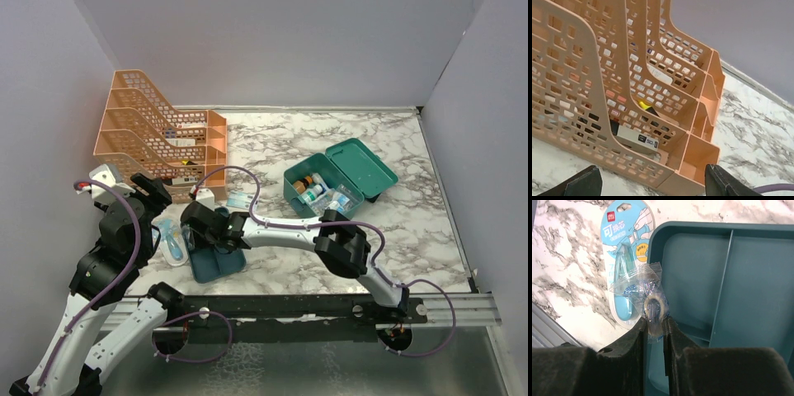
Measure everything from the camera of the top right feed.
**Compared with the jaws, is the orange rack near (600, 91) on the left or the right?**
left

**How far must I push the gripper forward so the fingertips line up with the orange rack near (600, 91), in inches?**
6.5 inches

